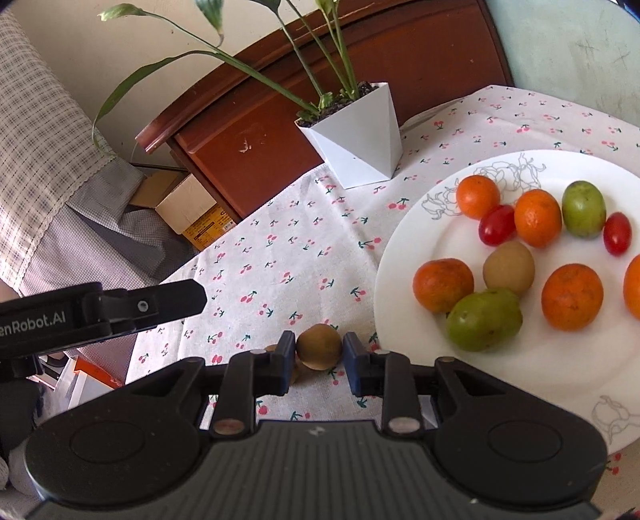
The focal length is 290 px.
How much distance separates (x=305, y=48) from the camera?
0.255 metres

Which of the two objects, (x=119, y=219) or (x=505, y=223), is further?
(x=119, y=219)

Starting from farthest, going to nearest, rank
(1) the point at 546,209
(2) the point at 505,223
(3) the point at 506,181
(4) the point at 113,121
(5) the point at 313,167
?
1. (4) the point at 113,121
2. (5) the point at 313,167
3. (3) the point at 506,181
4. (2) the point at 505,223
5. (1) the point at 546,209

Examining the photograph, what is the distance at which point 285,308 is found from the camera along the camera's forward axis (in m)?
0.225

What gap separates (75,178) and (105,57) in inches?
15.95

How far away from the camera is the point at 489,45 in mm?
265

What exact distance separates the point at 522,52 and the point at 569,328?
0.394 m

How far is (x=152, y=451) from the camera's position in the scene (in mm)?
43

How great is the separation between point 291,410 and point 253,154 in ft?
0.924

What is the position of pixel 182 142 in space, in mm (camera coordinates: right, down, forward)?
(-157, -149, 305)

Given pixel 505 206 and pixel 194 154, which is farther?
pixel 194 154

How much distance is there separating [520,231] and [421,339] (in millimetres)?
79

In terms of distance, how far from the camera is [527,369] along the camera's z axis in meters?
0.103

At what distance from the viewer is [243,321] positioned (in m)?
0.239

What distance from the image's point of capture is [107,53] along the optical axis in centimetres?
46.0

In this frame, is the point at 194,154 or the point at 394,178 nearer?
the point at 394,178

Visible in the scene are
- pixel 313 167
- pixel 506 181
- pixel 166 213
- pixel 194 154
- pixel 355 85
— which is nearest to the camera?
pixel 506 181

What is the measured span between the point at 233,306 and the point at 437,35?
1.279 ft

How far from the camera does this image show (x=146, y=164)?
2.194 ft

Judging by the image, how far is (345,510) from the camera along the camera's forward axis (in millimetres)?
35

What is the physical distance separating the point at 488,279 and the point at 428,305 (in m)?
0.033

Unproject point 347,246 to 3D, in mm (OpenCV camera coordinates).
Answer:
(25, -18, 232)

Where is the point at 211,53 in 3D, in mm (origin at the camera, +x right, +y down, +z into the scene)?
(-106, -221, 234)
